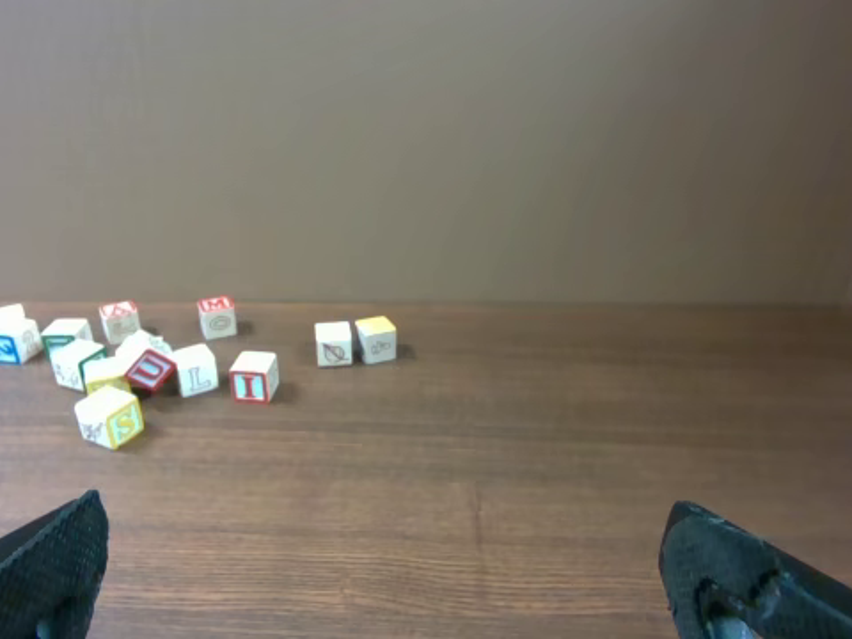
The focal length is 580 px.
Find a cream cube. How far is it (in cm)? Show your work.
Position in the image: (332, 331)
Edge pixels: (332, 322), (335, 366)
Size in pixels = √((335 − 332)² + (366 − 322)²) = 44 px
True size ≈ 3.9 cm
Depth = focal length × true size ÷ size in pixels = 580 × 3.9 ÷ 44 = 51.4 cm
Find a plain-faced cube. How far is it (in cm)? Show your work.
Position in the image: (377, 331)
Edge pixels: (374, 319), (381, 361)
Size in pixels = √((381 − 374)² + (361 − 319)²) = 43 px
True size ≈ 3.8 cm
Depth = focal length × true size ÷ size in pixels = 580 × 3.8 ÷ 43 = 51.3 cm
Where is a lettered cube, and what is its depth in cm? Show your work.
Position in the image: (109, 410)
Edge pixels: (81, 434), (138, 400)
Size in pixels = √((138 − 81)² + (434 − 400)²) = 66 px
True size ≈ 4.6 cm
Depth = focal length × true size ÷ size in pixels = 580 × 4.6 ÷ 66 = 40.4 cm
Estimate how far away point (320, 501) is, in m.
0.36
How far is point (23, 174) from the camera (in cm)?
58.0
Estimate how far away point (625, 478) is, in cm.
38.0
